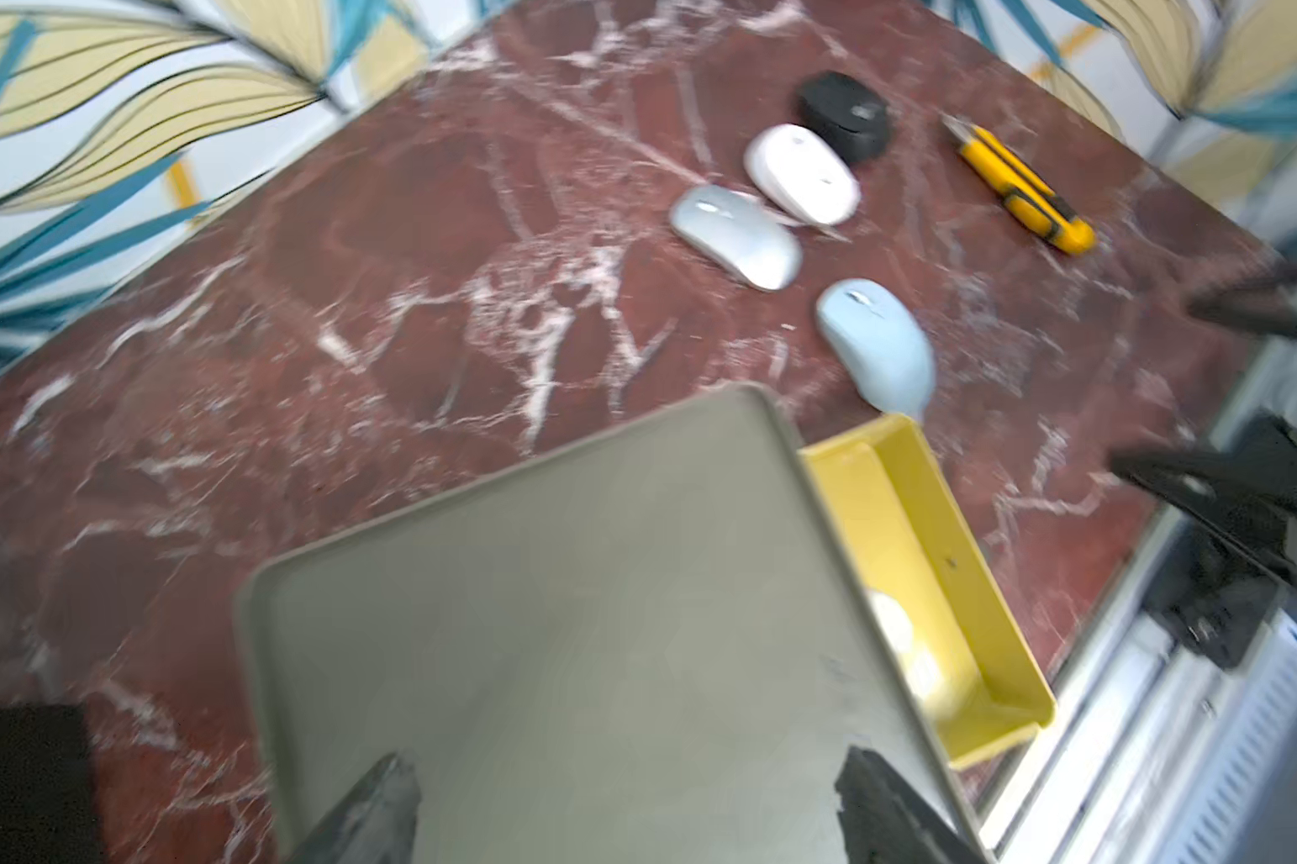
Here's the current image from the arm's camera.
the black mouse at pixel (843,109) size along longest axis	0.093 m
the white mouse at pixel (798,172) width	0.065 m
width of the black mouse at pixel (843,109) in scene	0.060 m
